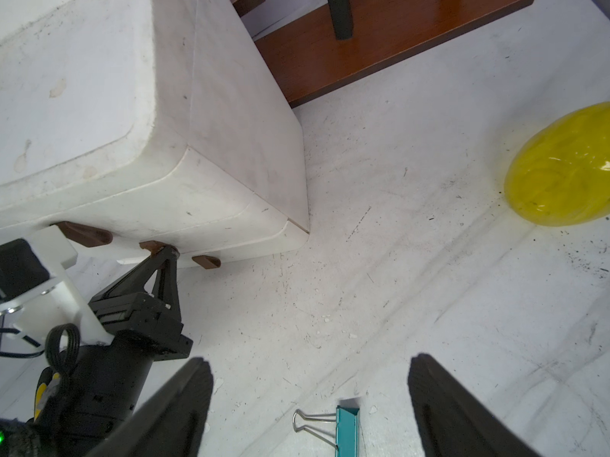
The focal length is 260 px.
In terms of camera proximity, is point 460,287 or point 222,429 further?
point 222,429

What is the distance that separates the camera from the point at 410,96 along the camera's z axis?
359mm

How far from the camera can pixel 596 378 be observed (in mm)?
238

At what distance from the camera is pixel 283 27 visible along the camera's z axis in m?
0.443

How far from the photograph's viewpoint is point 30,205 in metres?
0.162

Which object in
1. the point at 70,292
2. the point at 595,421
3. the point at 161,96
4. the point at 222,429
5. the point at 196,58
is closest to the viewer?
the point at 161,96

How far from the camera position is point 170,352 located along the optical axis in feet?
0.727

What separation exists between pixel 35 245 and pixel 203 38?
0.579ft

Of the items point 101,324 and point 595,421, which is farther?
point 595,421

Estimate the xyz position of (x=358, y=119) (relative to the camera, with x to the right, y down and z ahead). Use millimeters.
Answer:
(79, -151, 377)

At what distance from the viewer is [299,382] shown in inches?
12.67

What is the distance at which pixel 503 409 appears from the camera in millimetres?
254

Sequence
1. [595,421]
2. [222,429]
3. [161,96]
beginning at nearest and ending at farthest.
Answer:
1. [161,96]
2. [595,421]
3. [222,429]

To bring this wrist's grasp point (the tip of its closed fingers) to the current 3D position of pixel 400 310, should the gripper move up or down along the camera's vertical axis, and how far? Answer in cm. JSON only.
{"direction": "down", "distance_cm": 4.2}

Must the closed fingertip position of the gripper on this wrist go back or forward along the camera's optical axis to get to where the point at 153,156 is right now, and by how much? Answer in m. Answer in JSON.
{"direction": "forward", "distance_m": 0.041}

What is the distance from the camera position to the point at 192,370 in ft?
0.283

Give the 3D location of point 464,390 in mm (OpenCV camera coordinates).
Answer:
(45, 43, 73)

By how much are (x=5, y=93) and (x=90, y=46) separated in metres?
0.102

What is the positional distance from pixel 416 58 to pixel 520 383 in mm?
394

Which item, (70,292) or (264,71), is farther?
(264,71)

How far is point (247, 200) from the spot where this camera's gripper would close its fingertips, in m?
0.146

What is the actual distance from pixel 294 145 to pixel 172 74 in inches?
8.71

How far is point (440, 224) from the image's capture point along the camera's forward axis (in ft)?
1.016

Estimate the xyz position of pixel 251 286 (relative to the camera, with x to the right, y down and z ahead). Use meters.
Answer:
(-0.078, 0.078, 0.373)

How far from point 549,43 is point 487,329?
1.114ft

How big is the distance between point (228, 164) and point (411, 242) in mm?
235

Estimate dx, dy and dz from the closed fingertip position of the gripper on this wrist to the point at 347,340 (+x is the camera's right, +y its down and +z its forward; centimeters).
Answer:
(5.1, 7.8, 21.9)
